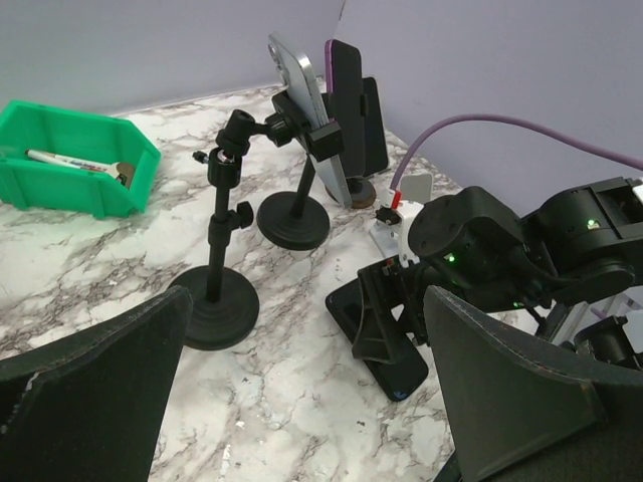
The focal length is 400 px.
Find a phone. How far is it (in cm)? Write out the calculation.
Location: (345, 87)
Edges: (341, 42), (350, 177)
Apparent size = sqrt((350 - 341)^2 + (177 - 42)^2) = 135 px
Physical size: about 14.3 cm
Distance = focal length * physical size / apparent size = 400 * 14.3 / 135 = 42.4 cm
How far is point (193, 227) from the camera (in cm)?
54.7
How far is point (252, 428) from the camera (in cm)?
40.1
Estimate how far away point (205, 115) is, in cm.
72.3
